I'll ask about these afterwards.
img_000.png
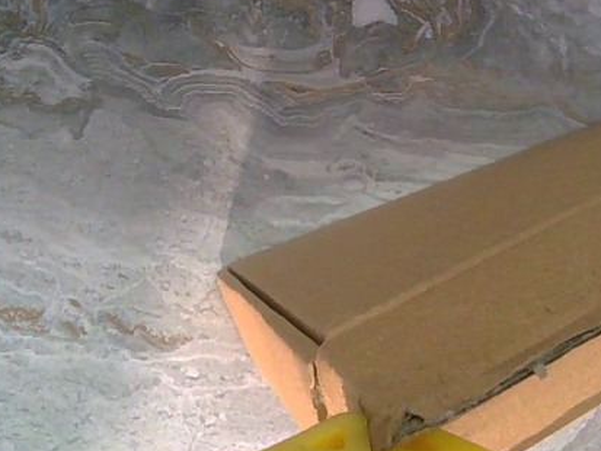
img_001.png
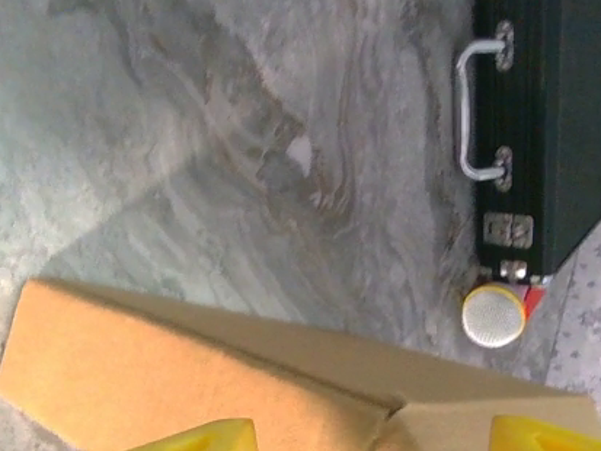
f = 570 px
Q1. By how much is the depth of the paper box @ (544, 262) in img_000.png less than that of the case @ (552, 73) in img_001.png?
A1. 30.1 cm

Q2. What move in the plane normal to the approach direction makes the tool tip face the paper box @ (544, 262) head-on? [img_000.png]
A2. right by 3.7 cm, up by 1.4 cm

